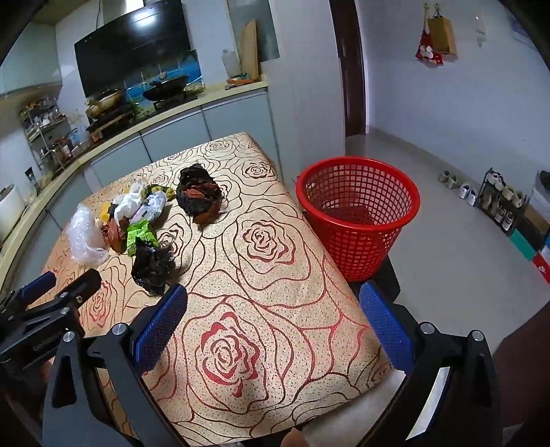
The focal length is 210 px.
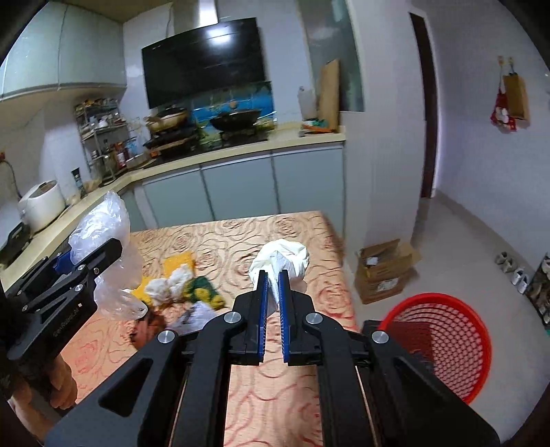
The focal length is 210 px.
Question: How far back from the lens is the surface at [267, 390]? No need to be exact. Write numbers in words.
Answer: One hundred ninety-two millimetres

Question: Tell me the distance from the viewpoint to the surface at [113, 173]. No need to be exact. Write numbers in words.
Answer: One thousand twenty-three millimetres

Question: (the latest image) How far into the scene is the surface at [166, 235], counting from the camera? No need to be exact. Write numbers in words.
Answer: Five hundred thirty-six millimetres

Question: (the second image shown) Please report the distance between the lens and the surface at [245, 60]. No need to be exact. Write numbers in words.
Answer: One thousand eighty-three millimetres

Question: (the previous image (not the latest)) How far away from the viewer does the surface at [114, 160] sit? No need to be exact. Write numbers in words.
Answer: Nine hundred millimetres

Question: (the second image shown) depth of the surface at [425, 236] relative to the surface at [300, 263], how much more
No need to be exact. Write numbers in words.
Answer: One thousand two hundred ten millimetres

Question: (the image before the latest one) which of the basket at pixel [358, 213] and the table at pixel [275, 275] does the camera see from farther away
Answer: The basket

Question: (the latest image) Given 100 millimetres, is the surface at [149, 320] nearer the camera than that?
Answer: No

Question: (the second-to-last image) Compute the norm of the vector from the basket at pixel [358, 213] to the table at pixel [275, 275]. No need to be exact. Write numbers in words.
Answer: Three hundred eleven millimetres

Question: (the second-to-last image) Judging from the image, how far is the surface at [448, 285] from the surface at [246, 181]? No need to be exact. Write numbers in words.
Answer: One thousand seventy-three millimetres

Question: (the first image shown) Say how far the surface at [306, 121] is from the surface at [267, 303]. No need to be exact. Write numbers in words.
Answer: Nine hundred ninety-two millimetres

